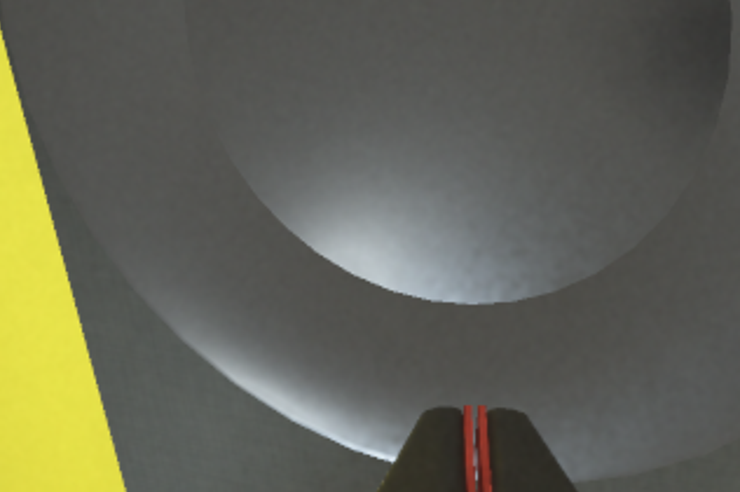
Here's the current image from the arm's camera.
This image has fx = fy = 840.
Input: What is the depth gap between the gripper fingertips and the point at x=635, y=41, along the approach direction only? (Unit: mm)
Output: 115
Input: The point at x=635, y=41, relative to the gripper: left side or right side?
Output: right
